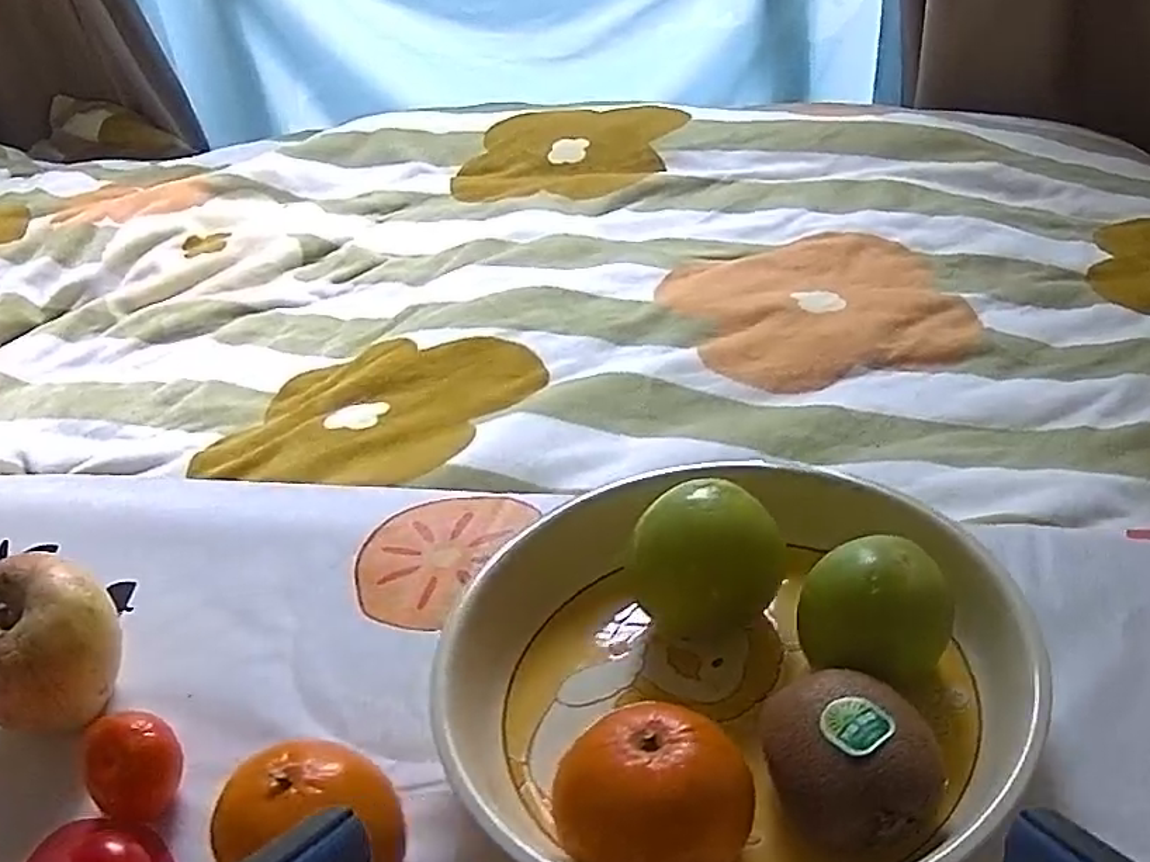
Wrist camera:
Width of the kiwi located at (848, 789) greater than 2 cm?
Yes
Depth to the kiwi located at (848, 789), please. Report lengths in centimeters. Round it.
29 cm
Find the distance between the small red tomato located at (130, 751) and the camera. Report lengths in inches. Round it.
13 in
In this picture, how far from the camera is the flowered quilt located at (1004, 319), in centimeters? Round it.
89 cm
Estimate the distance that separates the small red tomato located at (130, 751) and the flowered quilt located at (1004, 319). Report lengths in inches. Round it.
31 in
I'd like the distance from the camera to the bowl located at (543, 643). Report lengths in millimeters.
378 mm
